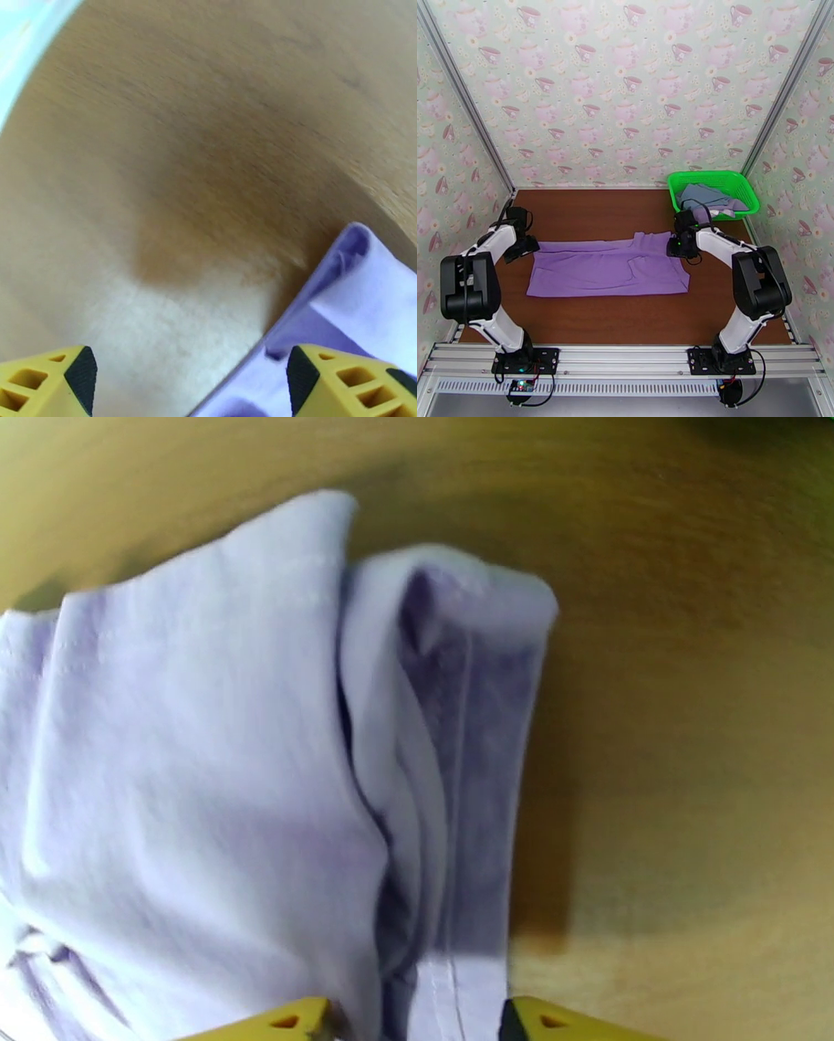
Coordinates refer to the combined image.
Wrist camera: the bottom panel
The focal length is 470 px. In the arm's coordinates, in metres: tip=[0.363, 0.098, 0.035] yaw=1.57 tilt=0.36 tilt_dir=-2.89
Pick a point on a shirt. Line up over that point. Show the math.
Shirt: at (221, 771)
Going straight down, the gripper lands at: (450, 953)
Offset right in the picture ≈ -0.050 m
Offset up in the picture ≈ 0.048 m
Picture right, in the arm's axes = (cos(yaw), sin(yaw)) = (cos(1.57), sin(1.57)) = (0.001, 1.000)
Picture up, in the arm's axes = (-sin(yaw), cos(yaw)) = (-1.000, 0.001)
Move = offset right · picture right + offset up · picture up = -0.050 · (0.001, 1.000) + 0.048 · (-1.000, 0.001) = (-0.048, -0.050) m
New position = tip + move = (0.363, 0.098) + (-0.048, -0.050) = (0.315, 0.048) m
Length of the move = √((-0.048)² + (-0.050)²) = 0.069 m
Already lined up (within 0.02 m)? 0.069 ≥ 0.02, so no
